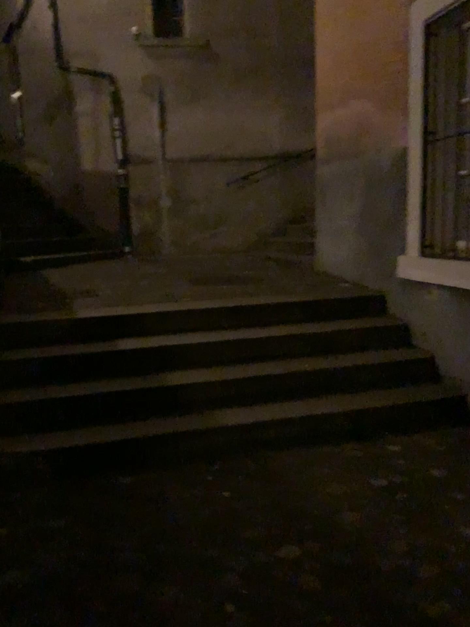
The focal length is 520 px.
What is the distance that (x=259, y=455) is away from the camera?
8.73 feet

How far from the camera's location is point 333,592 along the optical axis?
169 centimetres

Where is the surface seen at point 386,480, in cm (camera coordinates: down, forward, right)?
(79, 239, 70)

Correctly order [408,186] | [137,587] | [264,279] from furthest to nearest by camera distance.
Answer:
[264,279], [408,186], [137,587]

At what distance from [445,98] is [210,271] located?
2469 mm

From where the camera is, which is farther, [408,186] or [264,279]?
[264,279]

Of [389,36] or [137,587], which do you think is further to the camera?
[389,36]

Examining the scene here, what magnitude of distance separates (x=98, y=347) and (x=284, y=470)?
1404 mm

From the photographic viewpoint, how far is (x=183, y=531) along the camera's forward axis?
205 centimetres

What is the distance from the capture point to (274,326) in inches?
140

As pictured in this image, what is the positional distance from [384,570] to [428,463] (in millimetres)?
888

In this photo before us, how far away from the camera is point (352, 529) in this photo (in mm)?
2025

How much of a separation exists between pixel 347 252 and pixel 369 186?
0.62 m

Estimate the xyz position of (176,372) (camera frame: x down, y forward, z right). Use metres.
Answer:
(0.39, 3.13, -0.34)

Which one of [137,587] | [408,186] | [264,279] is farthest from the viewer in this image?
[264,279]

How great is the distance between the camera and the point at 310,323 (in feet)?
11.8

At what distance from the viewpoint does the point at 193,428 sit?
2777mm

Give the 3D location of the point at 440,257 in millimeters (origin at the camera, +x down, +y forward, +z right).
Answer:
(-321, 3408, 1344)

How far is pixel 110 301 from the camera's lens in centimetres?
395

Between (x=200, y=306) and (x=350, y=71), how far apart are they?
7.37 feet

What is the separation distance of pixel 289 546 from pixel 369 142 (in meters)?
3.03

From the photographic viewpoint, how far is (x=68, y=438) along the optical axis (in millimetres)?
2627
